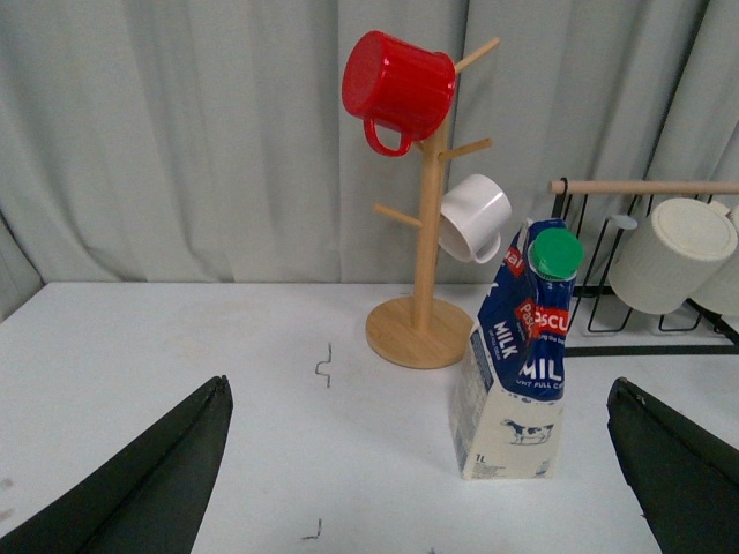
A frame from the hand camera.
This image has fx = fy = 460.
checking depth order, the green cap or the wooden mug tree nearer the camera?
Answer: The green cap.
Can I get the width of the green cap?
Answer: About 3.0 cm.
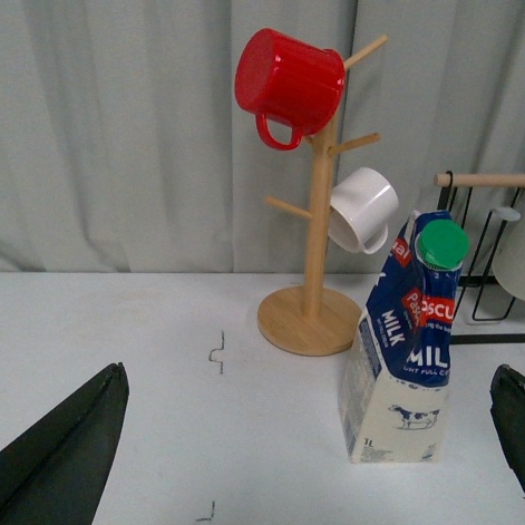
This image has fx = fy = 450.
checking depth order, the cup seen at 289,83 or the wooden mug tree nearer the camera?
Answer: The cup.
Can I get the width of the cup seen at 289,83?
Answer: About 8.8 cm.
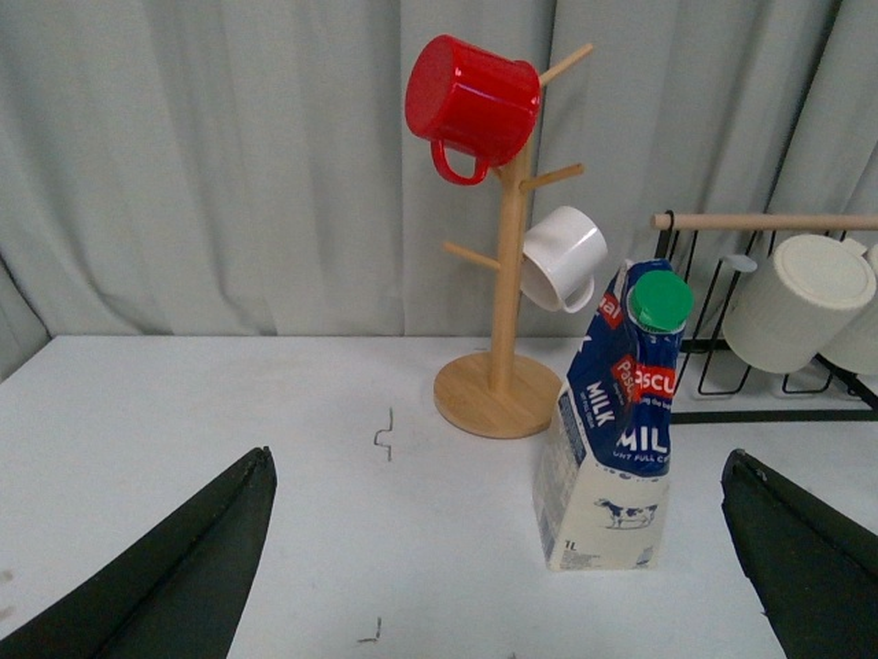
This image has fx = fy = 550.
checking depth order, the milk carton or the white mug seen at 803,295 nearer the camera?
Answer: The milk carton.
